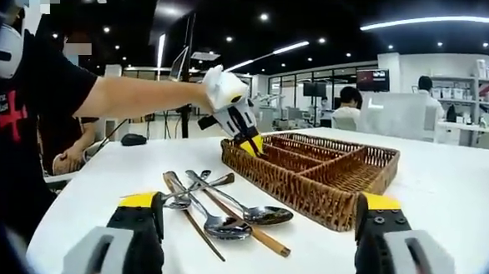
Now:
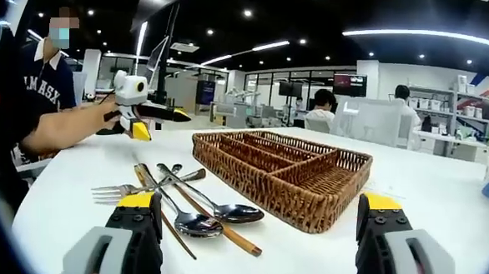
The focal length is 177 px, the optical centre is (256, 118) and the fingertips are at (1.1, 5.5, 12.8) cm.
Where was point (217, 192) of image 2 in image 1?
[246, 195]
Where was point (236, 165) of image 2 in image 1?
[265, 167]
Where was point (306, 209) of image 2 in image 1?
[334, 207]
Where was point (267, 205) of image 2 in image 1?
[296, 205]
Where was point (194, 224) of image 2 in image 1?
[224, 227]
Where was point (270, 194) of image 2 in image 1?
[299, 194]
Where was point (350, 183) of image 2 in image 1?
[378, 179]
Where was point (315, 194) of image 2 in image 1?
[343, 192]
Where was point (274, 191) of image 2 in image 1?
[302, 191]
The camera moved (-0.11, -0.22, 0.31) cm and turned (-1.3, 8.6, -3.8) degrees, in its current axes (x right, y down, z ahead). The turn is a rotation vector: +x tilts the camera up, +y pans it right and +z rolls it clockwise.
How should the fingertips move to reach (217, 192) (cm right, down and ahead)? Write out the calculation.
Match in image 1: (246, 195)
Lens distortion: small
Without the rotation = (246, 195) rotated by (1.3, -8.6, 3.8) degrees = (214, 190)
Parallax in x = 214 - 217 = -3 px, too small to triangulate
Depth ≈ 25.2 cm
Right of the camera ≈ -6.2 cm
Down from the camera ≈ 11.6 cm
From the fingertips = (right, down, depth) - fingertips = (-6.2, 11.6, 25.2) - (1.1, 5.5, 12.8) = (-7.3, 6.1, 12.4) cm
Is that point where the fingertips would close? no
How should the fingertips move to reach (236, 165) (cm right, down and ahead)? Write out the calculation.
Match in image 1: (265, 167)
Lens distortion: small
Without the rotation = (265, 167) rotated by (1.3, -8.6, 3.8) degrees = (235, 163)
Parallax in y = 163 - 165 = -2 px, too small to triangulate
Depth ≈ 26.6 cm
Right of the camera ≈ -3.2 cm
Down from the camera ≈ 7.4 cm
From the fingertips = (right, down, depth) - fingertips = (-3.2, 7.4, 26.6) - (1.1, 5.5, 12.8) = (-4.3, 1.9, 13.8) cm
Is that point where the fingertips would close? no
